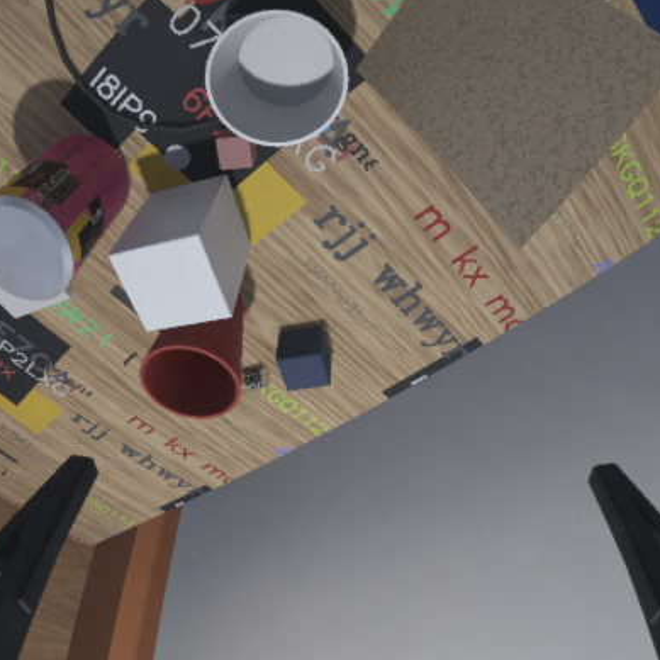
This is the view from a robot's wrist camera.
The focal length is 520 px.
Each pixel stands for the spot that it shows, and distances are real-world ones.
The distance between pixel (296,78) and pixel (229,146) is 6.1 centimetres.
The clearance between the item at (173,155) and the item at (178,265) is 1.2 centimetres.
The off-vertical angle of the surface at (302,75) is 90 degrees.
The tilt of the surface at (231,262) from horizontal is 90 degrees.
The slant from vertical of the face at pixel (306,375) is 90 degrees.
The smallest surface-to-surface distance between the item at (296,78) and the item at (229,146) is 1.4 centimetres.
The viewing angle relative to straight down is 40 degrees.
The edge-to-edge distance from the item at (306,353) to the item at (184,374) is 3.0 centimetres.
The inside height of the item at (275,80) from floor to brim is 5.5 centimetres.
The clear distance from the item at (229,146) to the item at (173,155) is 2.6 centimetres.
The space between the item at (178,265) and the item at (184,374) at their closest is 1.1 centimetres.
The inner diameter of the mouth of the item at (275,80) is 7.3 centimetres.
